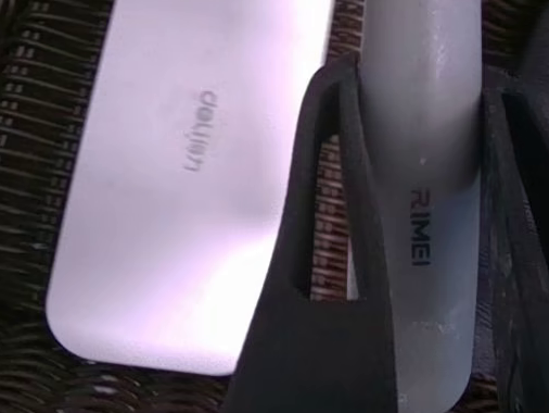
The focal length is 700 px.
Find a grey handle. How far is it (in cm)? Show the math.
Pixel: (422, 21)
Endpoints: (361, 80), (480, 81)
Span in the image = √((480 - 361)² + (81 - 80)²) = 119 px
True span ≈ 2.4 cm
Depth = focal length · true span / span in the image = 700 · 2.4 / 119 = 14.1 cm
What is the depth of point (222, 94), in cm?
20.9
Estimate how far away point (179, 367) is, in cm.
19.6
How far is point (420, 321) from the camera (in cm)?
14.6
